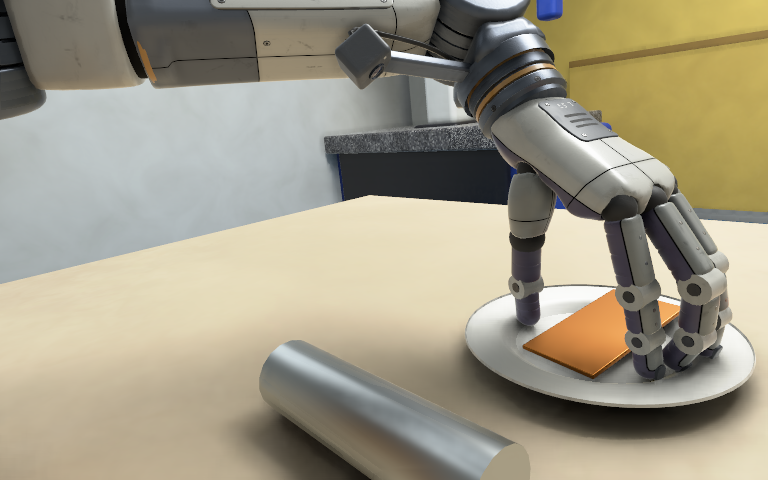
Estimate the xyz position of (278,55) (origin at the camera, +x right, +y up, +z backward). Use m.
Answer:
(-0.066, 0.115, -0.297)

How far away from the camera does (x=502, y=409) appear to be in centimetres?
25.3

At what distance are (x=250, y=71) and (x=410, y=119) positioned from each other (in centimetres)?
427.4

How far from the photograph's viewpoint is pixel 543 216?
0.934 ft

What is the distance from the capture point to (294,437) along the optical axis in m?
0.248

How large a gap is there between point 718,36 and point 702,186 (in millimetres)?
1018

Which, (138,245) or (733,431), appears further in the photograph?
(138,245)

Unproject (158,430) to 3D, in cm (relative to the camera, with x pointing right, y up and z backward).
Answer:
(-12.6, -10.6, -26.6)

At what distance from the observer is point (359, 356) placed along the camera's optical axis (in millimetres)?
326

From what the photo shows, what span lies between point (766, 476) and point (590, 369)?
0.087m

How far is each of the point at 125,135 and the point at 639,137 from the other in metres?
3.633

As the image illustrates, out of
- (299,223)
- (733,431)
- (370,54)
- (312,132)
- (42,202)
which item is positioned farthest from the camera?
(312,132)

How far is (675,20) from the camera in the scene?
11.038 ft

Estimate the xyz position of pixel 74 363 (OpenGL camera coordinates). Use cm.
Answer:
(-23.4, -9.3, -36.0)

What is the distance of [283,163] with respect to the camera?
358.4cm

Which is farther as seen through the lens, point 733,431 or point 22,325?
point 22,325

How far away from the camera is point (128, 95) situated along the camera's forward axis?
282.4 cm

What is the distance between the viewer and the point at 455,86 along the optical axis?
0.336 m

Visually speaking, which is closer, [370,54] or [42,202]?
[370,54]

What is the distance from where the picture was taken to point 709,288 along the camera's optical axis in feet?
0.750

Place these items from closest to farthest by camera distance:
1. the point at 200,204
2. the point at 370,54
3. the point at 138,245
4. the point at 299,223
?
the point at 370,54 → the point at 299,223 → the point at 138,245 → the point at 200,204

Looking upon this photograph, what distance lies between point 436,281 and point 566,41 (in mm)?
4144

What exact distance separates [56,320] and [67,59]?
0.981ft
